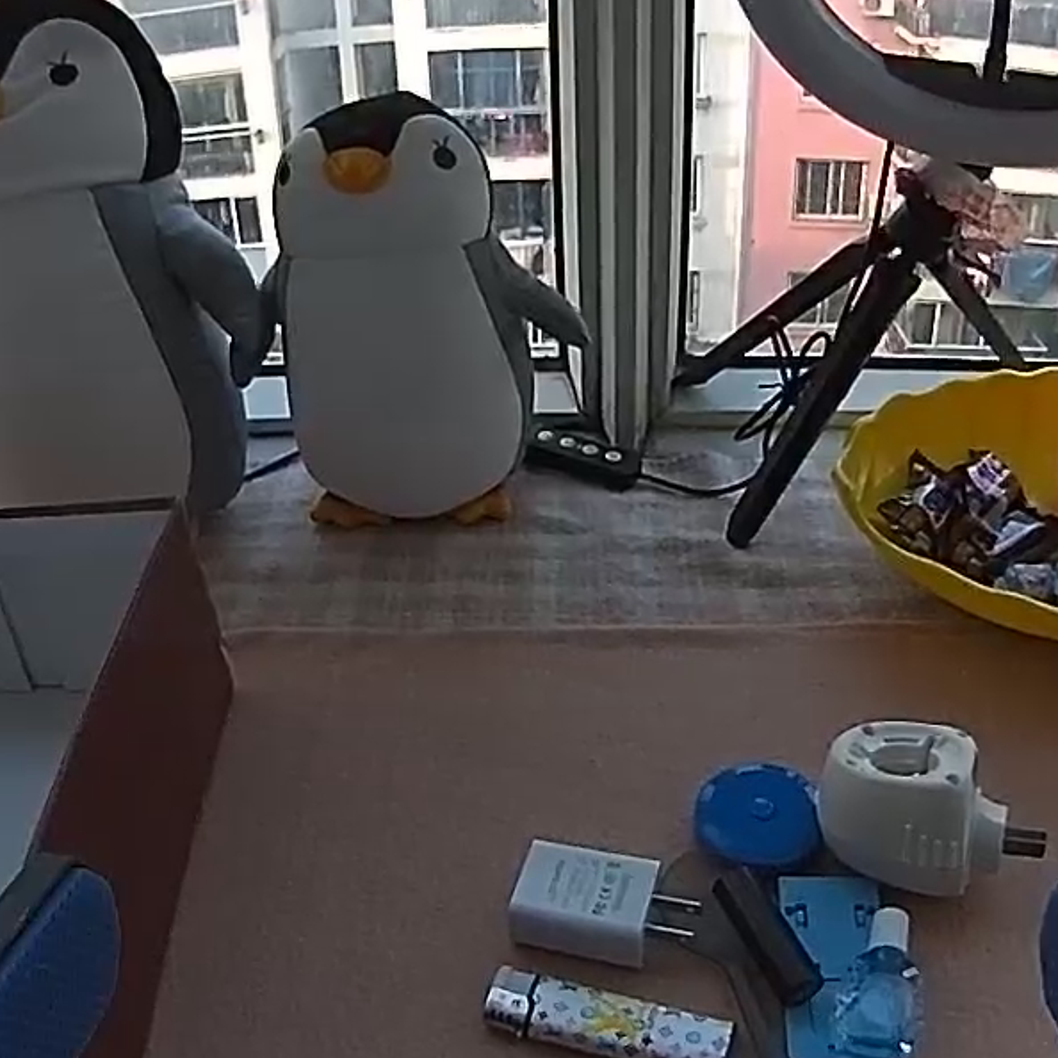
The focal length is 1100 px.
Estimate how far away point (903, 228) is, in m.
0.50
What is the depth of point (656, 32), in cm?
49.7
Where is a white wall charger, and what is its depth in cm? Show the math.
Pixel: (585, 900)
Edges: (514, 887), (689, 924)
Size in pixels = √((689 - 514)² + (924 - 887)²) = 179 px
Physical size ≈ 6.3 cm
Depth = focal length × physical size / size in pixels = 1100 × 6.3 / 179 = 38.7 cm
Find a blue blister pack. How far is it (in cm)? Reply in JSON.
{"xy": [859, 987], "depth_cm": 32.7}
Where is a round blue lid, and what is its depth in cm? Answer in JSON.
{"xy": [752, 818], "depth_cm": 39.7}
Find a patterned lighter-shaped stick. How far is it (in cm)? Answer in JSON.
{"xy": [608, 1025], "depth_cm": 33.2}
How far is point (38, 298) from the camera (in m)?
0.48
